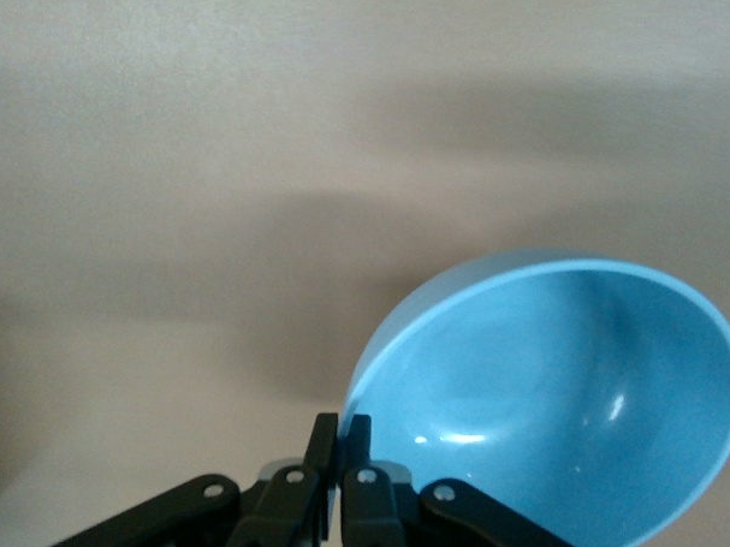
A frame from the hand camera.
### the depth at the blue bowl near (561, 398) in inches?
The depth is 7.9 inches.

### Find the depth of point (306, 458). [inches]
5.1 inches, roughly.

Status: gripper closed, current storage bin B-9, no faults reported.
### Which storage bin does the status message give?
B-9

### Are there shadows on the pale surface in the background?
Yes, there are soft shadows on the pale surface.

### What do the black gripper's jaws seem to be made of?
Plastic or metal

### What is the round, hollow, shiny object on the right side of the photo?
A bowl

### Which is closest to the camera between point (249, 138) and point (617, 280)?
Point (617, 280), by the look of it.

